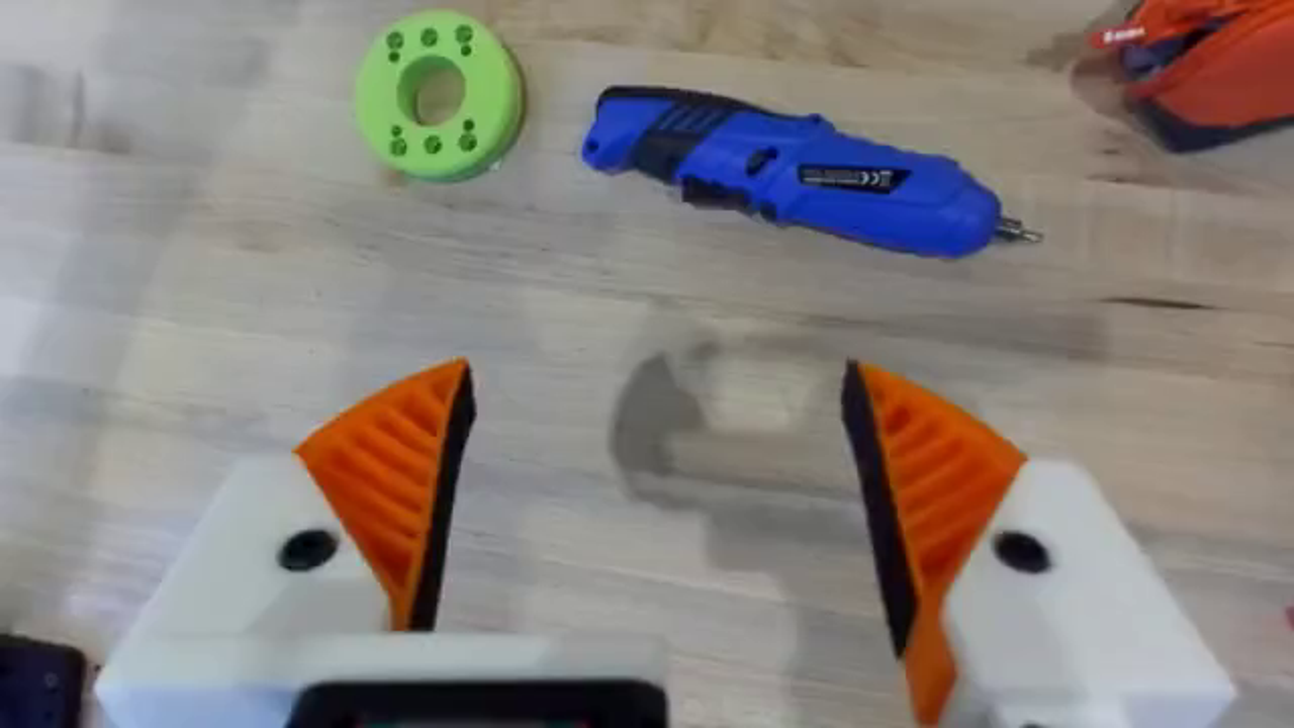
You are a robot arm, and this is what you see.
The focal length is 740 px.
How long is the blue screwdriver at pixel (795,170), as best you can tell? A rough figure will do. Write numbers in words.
two hundred twenty-one millimetres
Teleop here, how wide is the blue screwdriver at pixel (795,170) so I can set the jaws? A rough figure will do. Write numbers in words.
fifty-two millimetres
